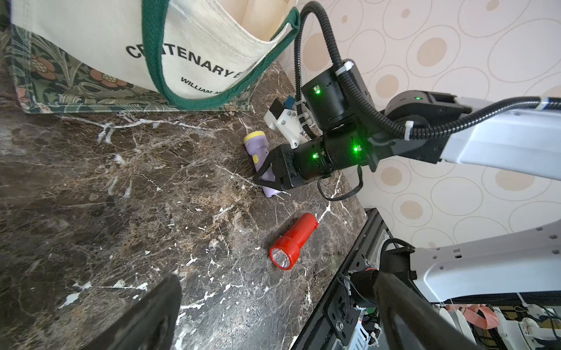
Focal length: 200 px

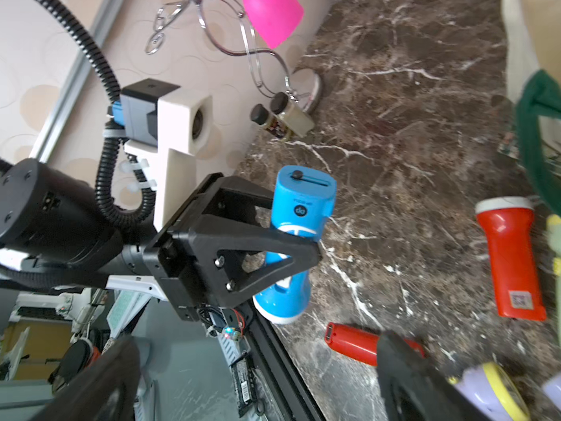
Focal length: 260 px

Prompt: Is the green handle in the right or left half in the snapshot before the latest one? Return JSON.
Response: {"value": "left"}

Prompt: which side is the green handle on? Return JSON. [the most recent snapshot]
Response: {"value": "right"}

